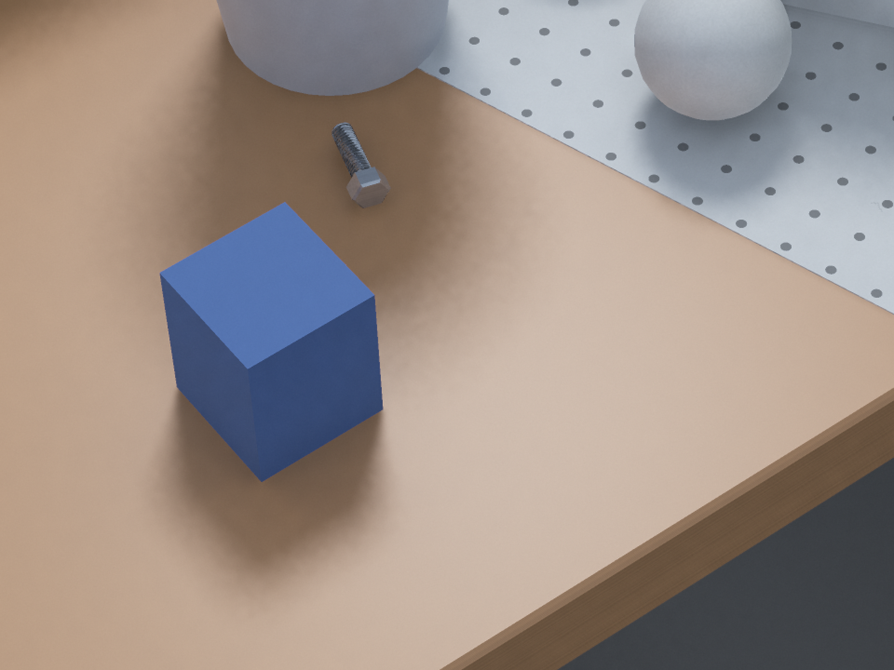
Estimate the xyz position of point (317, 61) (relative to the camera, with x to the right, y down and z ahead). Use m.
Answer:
(-0.034, -0.072, 0.889)

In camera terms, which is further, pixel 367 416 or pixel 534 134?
pixel 534 134

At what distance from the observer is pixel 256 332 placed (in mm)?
793

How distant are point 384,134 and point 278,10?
0.05m

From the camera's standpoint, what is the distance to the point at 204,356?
0.81 meters

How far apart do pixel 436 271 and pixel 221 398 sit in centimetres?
7.7

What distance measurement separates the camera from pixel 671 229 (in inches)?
34.19

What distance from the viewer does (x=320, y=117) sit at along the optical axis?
0.90m

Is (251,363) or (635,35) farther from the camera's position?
(635,35)

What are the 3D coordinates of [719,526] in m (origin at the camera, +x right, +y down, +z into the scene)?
(0.067, 0.047, 0.820)

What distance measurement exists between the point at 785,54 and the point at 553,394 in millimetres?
113

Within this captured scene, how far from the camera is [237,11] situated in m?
0.89

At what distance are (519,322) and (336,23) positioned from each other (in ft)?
0.31

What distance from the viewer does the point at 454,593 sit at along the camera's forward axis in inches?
31.43

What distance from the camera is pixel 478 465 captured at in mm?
822

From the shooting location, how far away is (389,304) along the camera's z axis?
85.5cm

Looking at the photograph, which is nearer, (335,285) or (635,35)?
(335,285)
